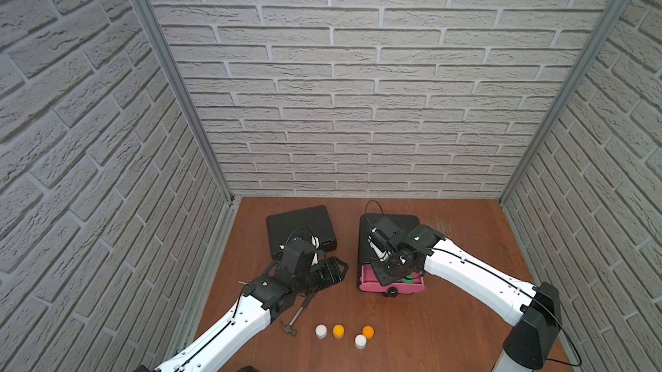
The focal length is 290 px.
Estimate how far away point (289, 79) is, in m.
0.89
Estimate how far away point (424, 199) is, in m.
1.24
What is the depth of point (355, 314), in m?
0.91
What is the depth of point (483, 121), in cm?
99.6
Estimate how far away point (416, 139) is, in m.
1.05
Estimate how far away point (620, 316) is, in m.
0.72
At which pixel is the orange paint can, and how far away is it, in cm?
(368, 331), 84.4 cm
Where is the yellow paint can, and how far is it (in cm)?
(338, 332), 85.2 cm
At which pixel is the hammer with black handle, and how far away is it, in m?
(289, 328), 0.872 m
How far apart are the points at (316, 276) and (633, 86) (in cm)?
88.2
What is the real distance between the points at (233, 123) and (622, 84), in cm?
112.4
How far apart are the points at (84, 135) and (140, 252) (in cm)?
30.3
